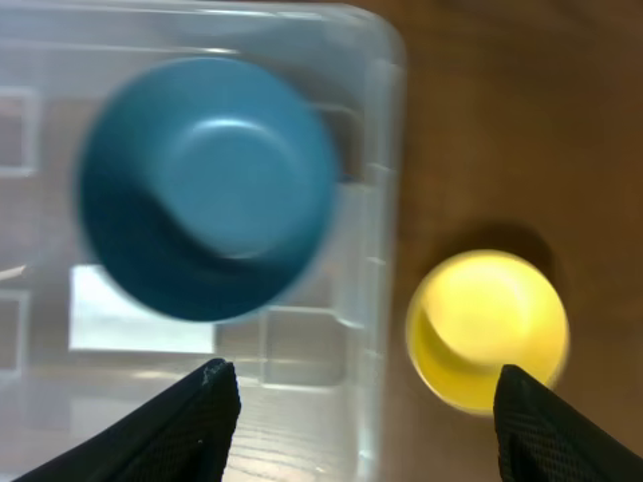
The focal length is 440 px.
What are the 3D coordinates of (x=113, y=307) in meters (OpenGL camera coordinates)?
(-0.177, -0.057, -0.388)

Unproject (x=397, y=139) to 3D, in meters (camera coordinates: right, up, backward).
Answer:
(0.064, 0.085, -0.361)

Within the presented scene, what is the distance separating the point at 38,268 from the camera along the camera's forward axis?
1.294 feet

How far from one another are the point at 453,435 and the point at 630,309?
18.4 centimetres

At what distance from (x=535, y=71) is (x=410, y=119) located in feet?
0.369

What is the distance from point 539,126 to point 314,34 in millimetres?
205

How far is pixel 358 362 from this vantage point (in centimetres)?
36.8

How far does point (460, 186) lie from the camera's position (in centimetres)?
35.6

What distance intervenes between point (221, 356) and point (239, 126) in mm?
192

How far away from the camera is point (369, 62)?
1.189ft

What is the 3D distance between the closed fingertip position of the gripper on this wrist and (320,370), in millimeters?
287

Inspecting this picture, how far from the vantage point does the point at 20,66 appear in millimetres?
392

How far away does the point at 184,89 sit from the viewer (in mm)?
307

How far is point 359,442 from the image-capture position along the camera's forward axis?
1.214 feet

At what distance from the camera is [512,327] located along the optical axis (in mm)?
353

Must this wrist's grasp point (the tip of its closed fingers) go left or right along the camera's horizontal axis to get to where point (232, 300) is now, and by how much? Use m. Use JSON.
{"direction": "left", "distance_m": 0.069}

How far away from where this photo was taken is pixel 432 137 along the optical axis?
358 mm

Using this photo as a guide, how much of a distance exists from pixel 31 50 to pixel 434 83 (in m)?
0.344

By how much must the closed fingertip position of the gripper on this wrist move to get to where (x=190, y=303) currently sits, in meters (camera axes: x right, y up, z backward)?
(-0.096, -0.008, -0.210)

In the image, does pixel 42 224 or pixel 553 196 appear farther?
pixel 42 224

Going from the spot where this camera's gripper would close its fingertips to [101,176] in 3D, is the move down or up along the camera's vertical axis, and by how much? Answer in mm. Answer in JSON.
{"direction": "up", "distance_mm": 78}

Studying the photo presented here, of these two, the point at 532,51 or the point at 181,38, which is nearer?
the point at 532,51

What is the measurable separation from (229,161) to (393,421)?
254 mm

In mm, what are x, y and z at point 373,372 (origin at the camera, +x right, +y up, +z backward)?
(45, -112, -367)

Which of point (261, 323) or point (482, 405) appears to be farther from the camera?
point (261, 323)
